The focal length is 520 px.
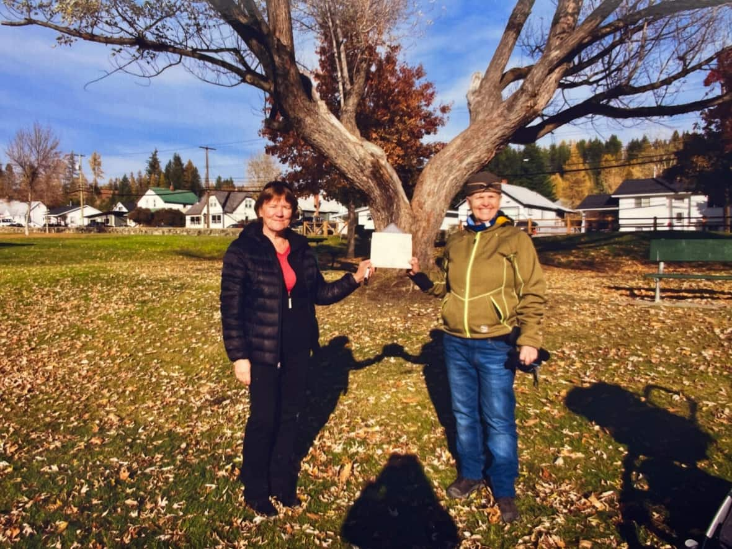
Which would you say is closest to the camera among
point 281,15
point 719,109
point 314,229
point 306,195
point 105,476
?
point 105,476

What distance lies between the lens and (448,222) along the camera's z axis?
5650cm

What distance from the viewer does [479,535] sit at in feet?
11.4

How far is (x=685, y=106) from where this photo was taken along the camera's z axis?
9.95 meters

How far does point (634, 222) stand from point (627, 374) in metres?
53.3

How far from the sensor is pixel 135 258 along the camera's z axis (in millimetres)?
21750

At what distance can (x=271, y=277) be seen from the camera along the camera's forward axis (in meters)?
3.46

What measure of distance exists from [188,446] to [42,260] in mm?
19100

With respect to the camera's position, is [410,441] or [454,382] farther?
[410,441]

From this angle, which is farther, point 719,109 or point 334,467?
point 719,109

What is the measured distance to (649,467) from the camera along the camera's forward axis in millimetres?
4184

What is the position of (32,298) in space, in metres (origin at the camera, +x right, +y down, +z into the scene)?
(-7.02, 0.50, 10.95)

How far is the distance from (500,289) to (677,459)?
238 centimetres

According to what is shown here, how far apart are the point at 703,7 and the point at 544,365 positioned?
268 inches

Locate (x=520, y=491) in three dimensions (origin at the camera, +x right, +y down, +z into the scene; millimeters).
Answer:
(1177, 1657, 3971)

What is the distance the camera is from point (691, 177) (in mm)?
30016

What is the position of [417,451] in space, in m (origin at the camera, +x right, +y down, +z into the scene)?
(0.46, 1.57, 4.63)

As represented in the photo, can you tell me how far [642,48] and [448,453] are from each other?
844 cm

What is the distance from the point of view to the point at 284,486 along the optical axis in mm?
3887

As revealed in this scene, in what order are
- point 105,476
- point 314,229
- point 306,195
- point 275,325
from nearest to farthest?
point 275,325
point 105,476
point 306,195
point 314,229

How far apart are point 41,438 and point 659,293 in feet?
33.2

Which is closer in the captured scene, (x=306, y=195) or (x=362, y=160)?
(x=362, y=160)

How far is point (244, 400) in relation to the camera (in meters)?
5.91
